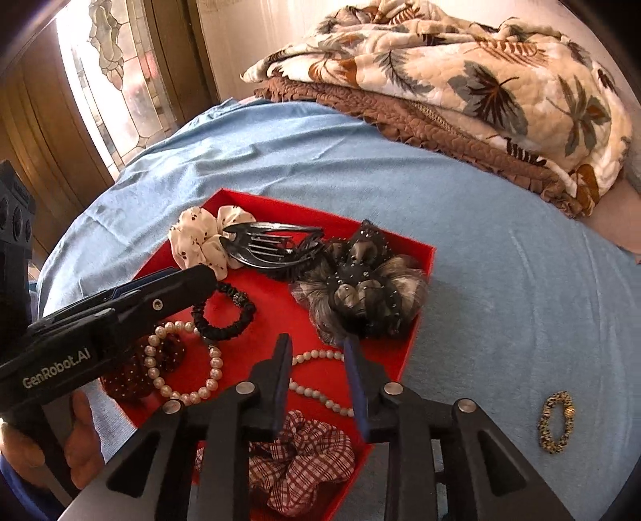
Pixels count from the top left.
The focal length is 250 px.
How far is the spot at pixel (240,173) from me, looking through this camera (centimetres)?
32.1
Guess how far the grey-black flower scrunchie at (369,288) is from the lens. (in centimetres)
14.8
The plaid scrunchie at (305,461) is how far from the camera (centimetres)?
10.2
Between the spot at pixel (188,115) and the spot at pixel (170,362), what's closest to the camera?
spot at pixel (170,362)
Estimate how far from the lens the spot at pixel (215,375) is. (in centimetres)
16.0
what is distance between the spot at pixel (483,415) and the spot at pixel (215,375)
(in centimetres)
16.7
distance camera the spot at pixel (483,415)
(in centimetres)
6.0
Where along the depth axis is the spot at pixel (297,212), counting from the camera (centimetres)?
23.1
